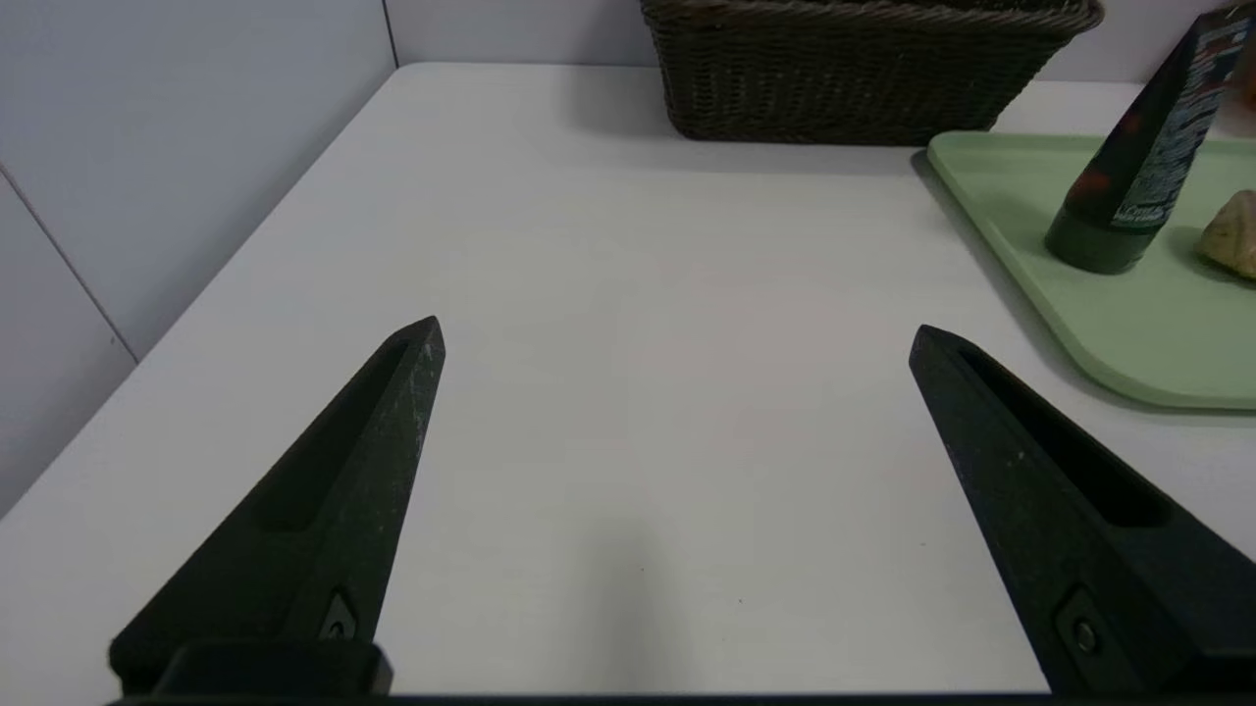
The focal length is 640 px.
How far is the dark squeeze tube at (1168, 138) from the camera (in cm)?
31.2
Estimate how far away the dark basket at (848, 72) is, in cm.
41.9
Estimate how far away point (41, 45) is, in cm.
25.0
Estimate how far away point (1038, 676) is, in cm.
18.7
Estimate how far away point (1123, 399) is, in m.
0.27
